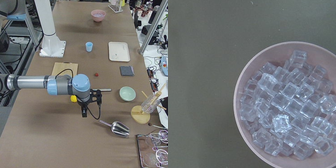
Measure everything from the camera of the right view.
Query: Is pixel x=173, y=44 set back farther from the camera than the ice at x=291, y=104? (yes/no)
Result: Yes
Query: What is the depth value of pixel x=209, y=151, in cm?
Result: 37.5 centimeters
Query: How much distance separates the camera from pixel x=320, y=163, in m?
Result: 0.331 meters
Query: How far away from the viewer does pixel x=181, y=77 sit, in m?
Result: 0.403 meters
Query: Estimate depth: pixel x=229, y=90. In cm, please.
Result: 40.9 centimeters
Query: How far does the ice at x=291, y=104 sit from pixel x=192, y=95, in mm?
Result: 183 millimeters
